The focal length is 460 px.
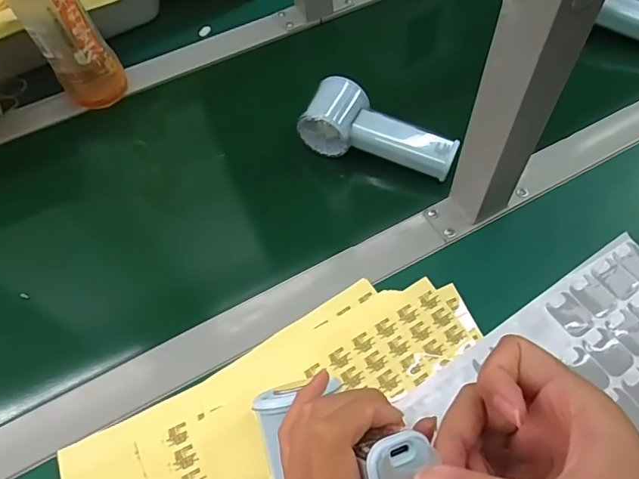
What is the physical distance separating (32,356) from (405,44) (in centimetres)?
176.6

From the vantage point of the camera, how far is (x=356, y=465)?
192 millimetres

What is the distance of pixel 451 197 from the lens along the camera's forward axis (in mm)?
422

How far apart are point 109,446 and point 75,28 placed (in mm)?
378

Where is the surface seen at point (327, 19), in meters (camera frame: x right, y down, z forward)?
(0.011, -0.276, 0.580)

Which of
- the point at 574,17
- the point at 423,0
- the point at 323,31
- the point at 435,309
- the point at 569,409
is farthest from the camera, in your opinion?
the point at 323,31

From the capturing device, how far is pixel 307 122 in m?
0.452

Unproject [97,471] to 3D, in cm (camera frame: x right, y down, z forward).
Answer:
(-15.5, 16.4, 33.4)

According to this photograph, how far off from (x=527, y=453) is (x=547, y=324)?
0.184 meters

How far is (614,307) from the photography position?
35.9 cm

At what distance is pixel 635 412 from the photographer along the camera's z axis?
322 millimetres

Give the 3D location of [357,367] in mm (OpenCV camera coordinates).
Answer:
(30, 98, 353)

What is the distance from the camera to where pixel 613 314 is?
35.6cm

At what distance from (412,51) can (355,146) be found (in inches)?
12.58

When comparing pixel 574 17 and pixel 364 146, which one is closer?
pixel 574 17

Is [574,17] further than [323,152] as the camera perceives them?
No

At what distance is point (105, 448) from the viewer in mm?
342

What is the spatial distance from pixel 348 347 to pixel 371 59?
0.503 metres

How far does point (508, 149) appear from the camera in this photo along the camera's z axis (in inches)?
12.97

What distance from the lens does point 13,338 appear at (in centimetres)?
170.5

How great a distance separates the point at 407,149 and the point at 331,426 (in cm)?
30.1

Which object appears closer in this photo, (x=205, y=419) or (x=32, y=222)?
(x=205, y=419)

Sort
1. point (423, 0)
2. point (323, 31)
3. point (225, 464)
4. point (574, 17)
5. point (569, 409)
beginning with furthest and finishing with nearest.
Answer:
1. point (323, 31)
2. point (423, 0)
3. point (225, 464)
4. point (574, 17)
5. point (569, 409)
